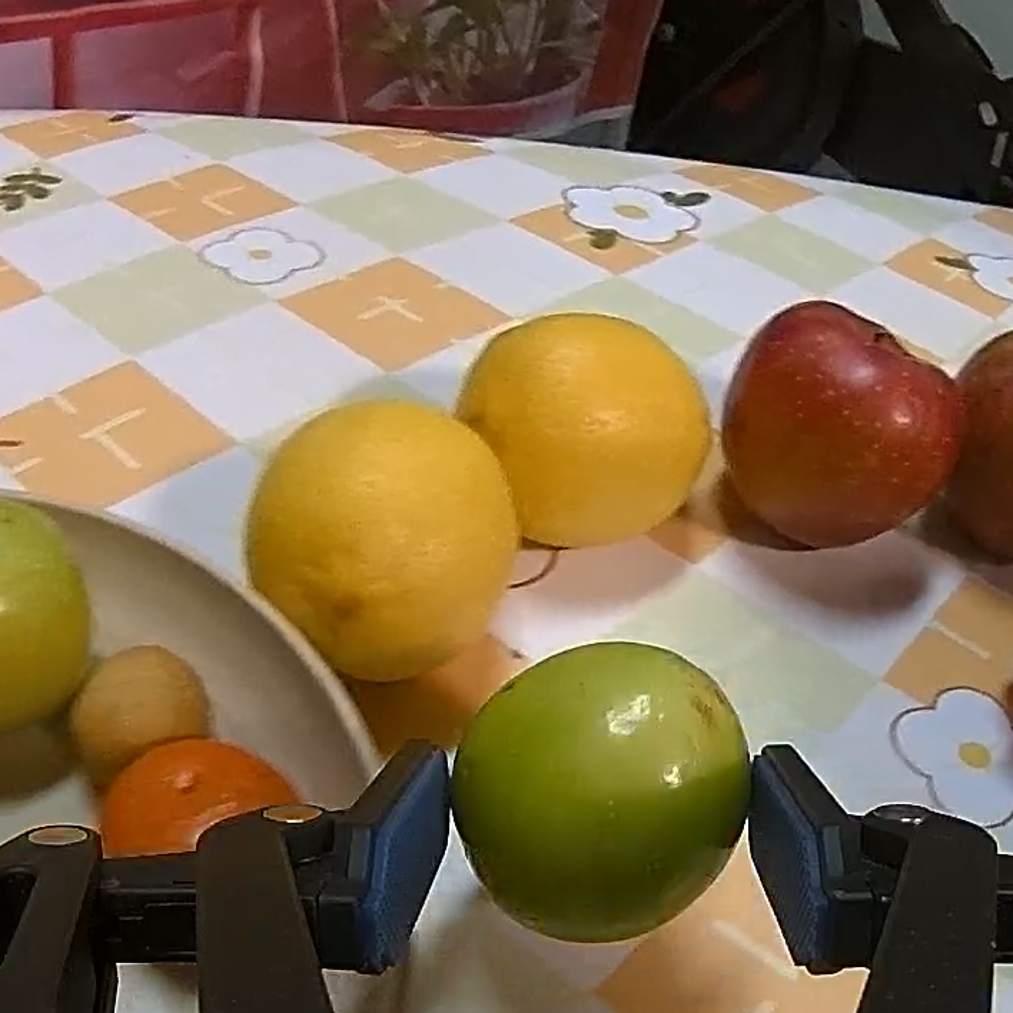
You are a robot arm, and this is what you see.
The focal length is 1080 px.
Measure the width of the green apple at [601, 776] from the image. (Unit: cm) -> 4.2cm
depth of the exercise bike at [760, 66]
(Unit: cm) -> 130.1cm
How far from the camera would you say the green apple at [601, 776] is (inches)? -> 5.3in
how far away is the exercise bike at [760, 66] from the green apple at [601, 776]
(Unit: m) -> 1.338m
